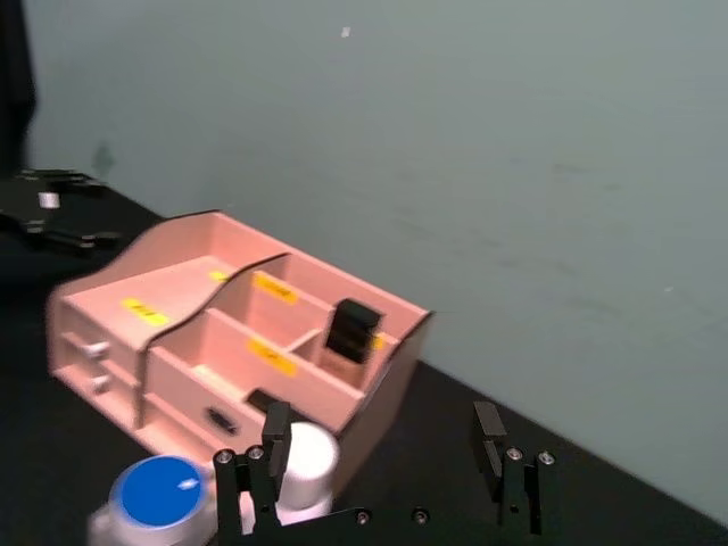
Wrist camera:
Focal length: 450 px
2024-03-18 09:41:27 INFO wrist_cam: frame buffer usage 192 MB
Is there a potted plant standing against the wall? No, there is no potted plant against the wall.
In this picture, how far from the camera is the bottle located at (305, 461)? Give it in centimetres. Approximately 22.0 cm
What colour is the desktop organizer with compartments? The organizer is pink.
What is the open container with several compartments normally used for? It is normally used for storing and organizing small items.
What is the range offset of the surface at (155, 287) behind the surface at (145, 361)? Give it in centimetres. Approximately 8.8 cm
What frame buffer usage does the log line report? The log line reports a frame buffer usage of 192 MB.
